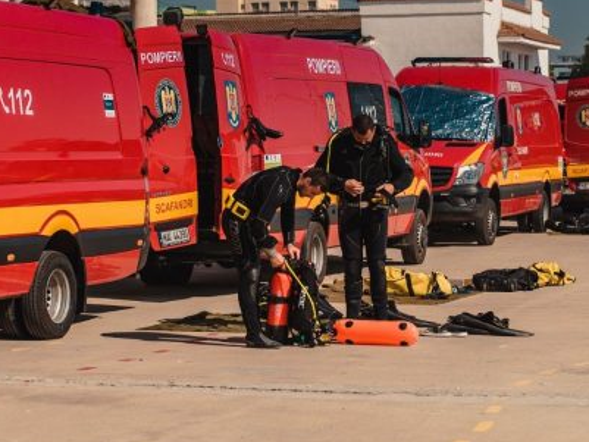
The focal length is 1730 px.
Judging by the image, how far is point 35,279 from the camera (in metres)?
15.1

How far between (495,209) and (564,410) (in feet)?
61.6

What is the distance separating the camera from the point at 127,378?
507 inches

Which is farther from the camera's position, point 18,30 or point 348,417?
point 18,30

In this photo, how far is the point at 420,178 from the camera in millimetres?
24979

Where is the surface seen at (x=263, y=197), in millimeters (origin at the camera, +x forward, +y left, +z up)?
(14774, 263, 200)

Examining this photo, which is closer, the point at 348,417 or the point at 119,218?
the point at 348,417

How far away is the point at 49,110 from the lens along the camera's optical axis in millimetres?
15295

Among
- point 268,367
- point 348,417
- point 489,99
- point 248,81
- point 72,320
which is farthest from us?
point 489,99

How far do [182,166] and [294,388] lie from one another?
620 centimetres

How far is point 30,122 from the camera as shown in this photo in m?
15.0

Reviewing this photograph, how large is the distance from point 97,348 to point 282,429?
461 centimetres

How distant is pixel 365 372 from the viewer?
13.1 meters

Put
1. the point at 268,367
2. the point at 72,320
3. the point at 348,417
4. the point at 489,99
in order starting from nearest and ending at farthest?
the point at 348,417 → the point at 268,367 → the point at 72,320 → the point at 489,99

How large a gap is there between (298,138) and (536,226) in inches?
545

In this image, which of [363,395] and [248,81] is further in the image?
[248,81]

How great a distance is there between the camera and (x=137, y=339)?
15.5 meters

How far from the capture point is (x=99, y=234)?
52.7 ft

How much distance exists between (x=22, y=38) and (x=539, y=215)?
19.7 meters

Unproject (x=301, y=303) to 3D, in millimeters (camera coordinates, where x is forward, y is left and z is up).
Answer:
(14826, -63, -703)

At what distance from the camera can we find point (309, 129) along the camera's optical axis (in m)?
20.9

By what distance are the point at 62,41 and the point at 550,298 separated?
6.62 m

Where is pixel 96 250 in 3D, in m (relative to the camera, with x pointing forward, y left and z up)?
(16.01, 1.83, -0.27)
